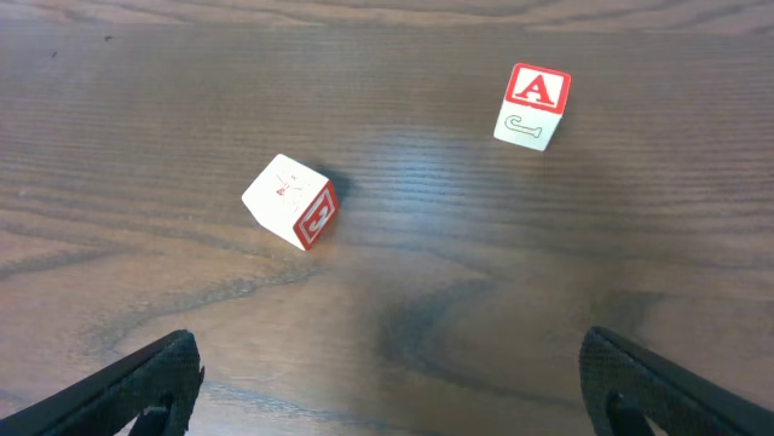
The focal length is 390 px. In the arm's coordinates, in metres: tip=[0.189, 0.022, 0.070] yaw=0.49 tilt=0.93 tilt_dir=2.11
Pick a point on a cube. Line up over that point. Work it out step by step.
Cube: at (288, 199)
Where the gripper would land: (394, 391)
Error right in the image ≈ -0.046 m
Error up in the image ≈ 0.077 m
Image right, in the arm's axes = (cos(yaw), sin(yaw)) = (cos(0.49), sin(0.49)) = (0.882, 0.471)
Image up, in the arm's axes = (-sin(yaw), cos(yaw)) = (-0.471, 0.882)
Move = error right · image right + error up · image up = -0.046 · (0.882, 0.471) + 0.077 · (-0.471, 0.882) = (-0.077, 0.046) m
Target = tip + move = (0.189, 0.022) + (-0.077, 0.046) = (0.112, 0.068) m
Length of the move = √((-0.077)² + 0.046²) = 0.090 m
Already lined up (within 0.02 m)? 0.090 ≥ 0.02, so no
